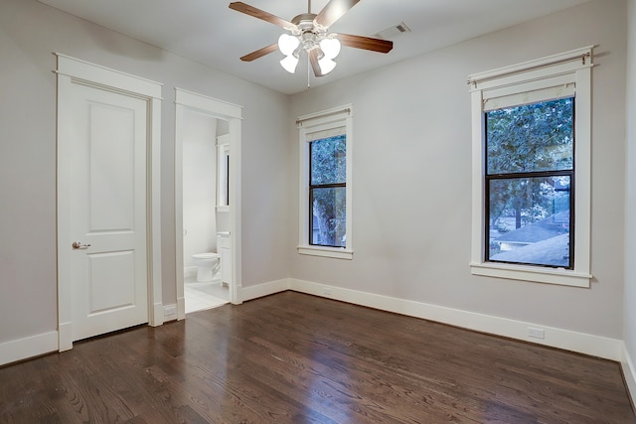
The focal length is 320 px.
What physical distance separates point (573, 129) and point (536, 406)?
7.67ft

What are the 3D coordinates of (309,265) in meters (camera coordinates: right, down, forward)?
(-0.13, 0.81, 4.86)

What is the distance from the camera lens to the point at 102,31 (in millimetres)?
3115

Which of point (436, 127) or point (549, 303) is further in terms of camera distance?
point (436, 127)

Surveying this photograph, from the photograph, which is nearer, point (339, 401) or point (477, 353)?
point (339, 401)

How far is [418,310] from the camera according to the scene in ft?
12.2

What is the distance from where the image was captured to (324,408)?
2.04 metres

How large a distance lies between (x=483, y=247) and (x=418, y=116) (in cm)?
163

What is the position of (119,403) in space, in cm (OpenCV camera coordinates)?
(-129, 125, 210)

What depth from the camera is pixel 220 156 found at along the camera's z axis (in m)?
6.31

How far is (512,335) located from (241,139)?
12.7 feet

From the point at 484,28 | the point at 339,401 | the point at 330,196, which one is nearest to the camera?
the point at 339,401

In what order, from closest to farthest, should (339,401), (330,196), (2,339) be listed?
(339,401)
(2,339)
(330,196)

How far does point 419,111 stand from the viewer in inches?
147

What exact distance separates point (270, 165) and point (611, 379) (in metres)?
4.24

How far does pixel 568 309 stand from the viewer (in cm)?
286

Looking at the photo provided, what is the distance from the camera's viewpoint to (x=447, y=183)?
11.6 ft

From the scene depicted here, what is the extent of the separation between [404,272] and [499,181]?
144cm

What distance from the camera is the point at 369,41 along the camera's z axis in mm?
2396

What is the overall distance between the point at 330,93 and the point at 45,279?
3851mm

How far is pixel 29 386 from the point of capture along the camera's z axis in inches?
89.8

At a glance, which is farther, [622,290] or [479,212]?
[479,212]

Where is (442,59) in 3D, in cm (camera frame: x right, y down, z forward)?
(138, -169, 355)
